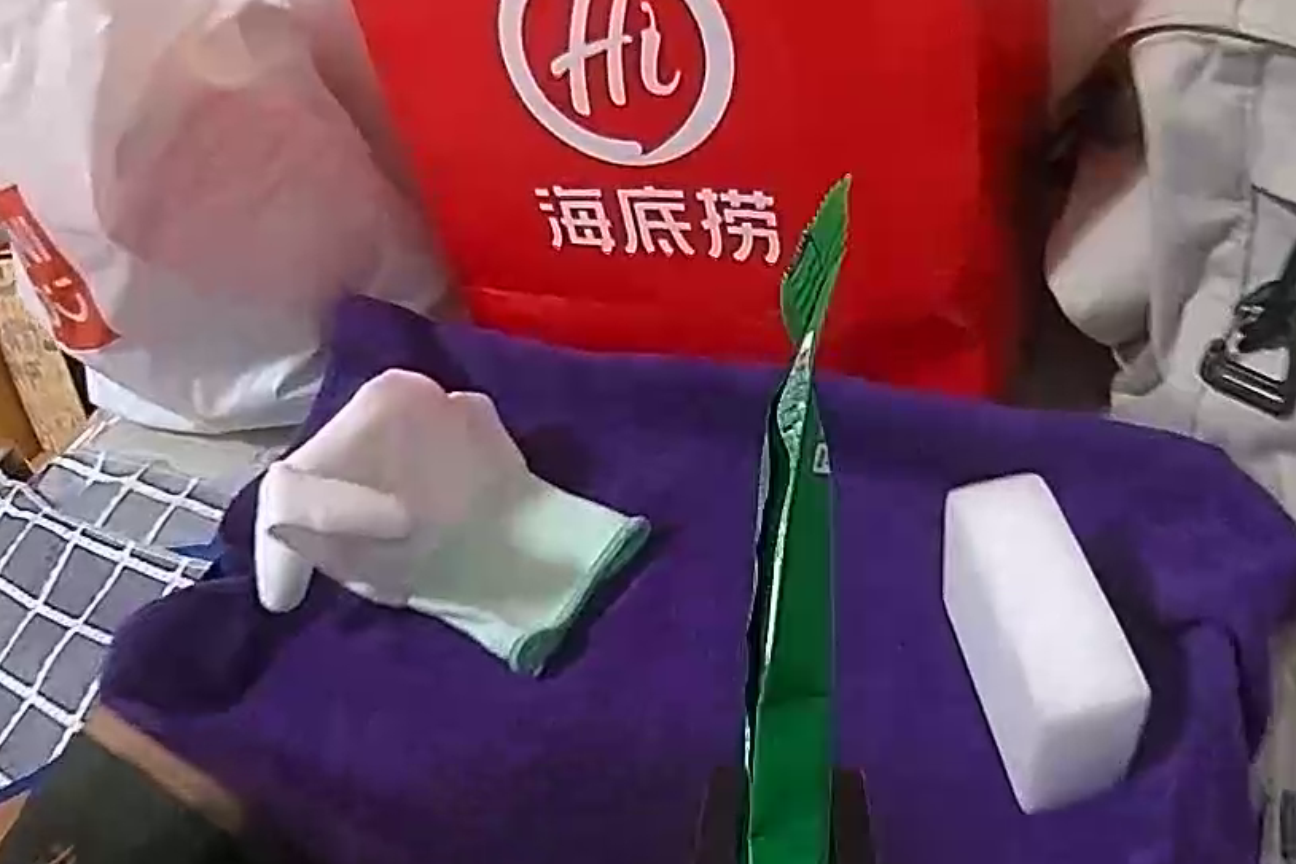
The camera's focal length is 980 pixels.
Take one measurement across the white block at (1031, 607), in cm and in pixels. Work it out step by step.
Real span ≈ 9.1 cm
Edges: (983, 482), (1101, 791)
Span in pixels = √((1101 − 983)² + (791 − 482)²) = 331 px
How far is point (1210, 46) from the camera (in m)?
0.232
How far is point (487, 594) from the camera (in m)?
0.319
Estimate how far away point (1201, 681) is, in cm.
24.5
